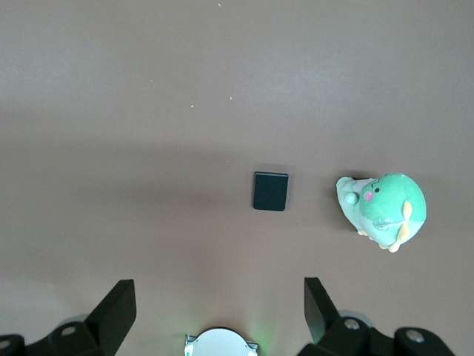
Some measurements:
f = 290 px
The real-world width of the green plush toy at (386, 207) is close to 0.150 meters.
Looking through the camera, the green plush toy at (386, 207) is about 0.456 meters away.
